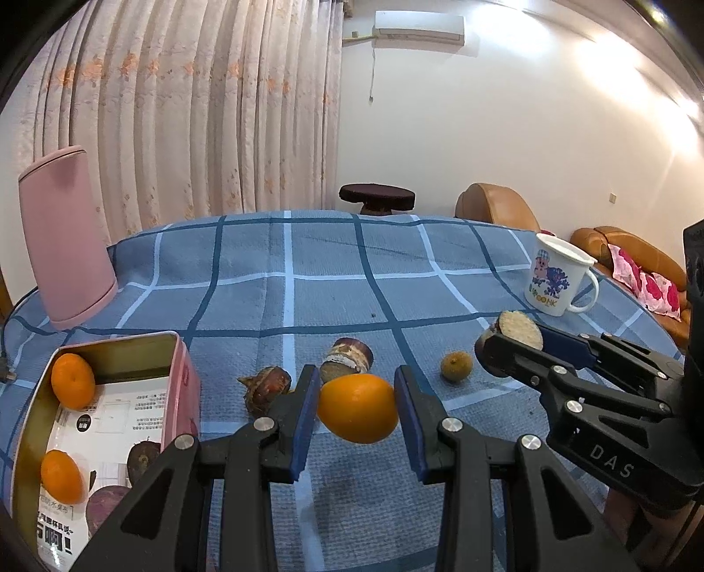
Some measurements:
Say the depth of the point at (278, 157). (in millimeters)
The camera is 1557 mm from the point at (278, 157).
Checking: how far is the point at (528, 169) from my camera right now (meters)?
1.957 m, roughly.
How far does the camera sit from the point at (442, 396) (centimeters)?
I'd estimate 19.9 cm.
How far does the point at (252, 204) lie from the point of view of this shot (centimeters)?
141.7 cm, roughly.
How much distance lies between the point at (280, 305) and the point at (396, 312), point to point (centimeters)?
I'd say 12.6 cm.
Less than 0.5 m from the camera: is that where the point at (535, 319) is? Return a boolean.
true
